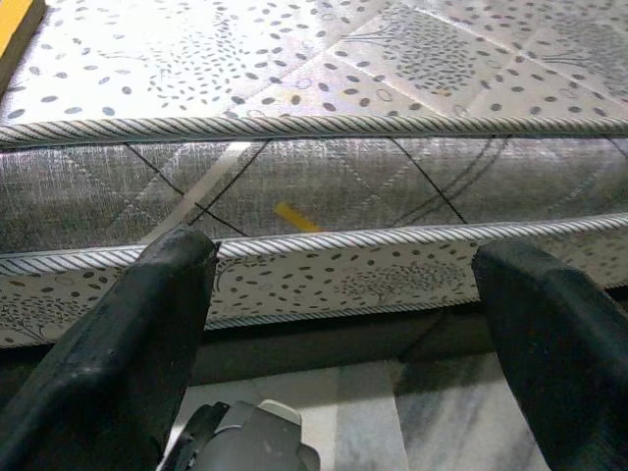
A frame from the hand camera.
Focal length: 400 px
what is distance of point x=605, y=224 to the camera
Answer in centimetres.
28.8 centimetres
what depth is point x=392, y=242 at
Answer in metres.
0.258 metres
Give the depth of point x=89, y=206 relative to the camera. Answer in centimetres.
21.2 centimetres
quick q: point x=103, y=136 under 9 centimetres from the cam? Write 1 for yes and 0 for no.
0
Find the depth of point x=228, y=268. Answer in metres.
0.263 metres
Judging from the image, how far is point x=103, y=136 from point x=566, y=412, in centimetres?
21.7 centimetres
